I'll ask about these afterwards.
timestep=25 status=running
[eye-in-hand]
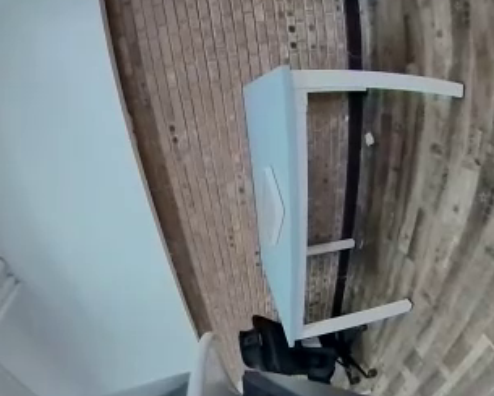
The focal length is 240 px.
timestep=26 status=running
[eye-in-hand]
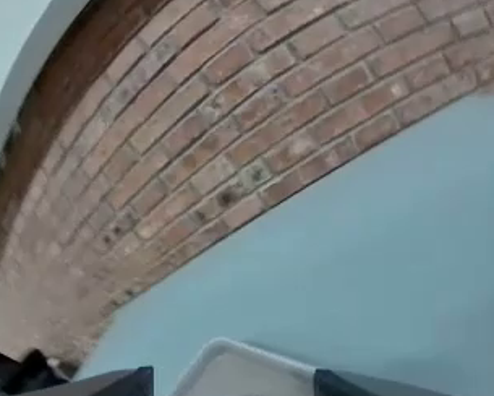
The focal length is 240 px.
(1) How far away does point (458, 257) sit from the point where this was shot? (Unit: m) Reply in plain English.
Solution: Seen from the camera, point (458, 257) lies at a depth of 0.17 m.
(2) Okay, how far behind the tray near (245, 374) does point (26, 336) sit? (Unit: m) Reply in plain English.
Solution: Relative to the camera, point (26, 336) is deeper than the tray near (245, 374) by 0.90 m.
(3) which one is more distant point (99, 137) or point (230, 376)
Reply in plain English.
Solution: For point (99, 137) versus point (230, 376), the deeper object is point (99, 137).
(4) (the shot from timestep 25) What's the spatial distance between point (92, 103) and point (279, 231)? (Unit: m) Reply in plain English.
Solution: A string stretched from point (92, 103) to point (279, 231) would measure 1.23 m.
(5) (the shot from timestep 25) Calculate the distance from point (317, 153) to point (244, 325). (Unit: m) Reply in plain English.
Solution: As the crow flies, point (317, 153) to point (244, 325) is 1.70 m.
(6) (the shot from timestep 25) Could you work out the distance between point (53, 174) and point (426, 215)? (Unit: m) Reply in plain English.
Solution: distance from point (53, 174) to point (426, 215) is roughly 2.15 m
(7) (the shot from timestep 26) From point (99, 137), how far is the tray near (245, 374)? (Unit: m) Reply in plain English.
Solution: Point (99, 137) and the tray near (245, 374) sit about 0.68 m from each other.
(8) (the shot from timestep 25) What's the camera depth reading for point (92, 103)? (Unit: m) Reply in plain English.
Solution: The photo places point (92, 103) at a depth of 1.25 m.
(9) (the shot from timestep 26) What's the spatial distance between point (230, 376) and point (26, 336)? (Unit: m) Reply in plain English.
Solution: A string stretched from point (230, 376) to point (26, 336) would measure 1.83 m.
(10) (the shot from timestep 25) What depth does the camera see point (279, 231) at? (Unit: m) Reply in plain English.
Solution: Relative to the camera, point (279, 231) sits at a depth of 1.04 m.
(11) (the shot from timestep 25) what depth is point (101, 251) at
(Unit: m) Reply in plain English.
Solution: Point (101, 251) appears at a camera distance of 1.54 m.
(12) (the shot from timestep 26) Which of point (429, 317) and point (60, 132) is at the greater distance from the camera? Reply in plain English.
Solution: Of point (429, 317) and point (60, 132), the one with the larger depth is point (60, 132).
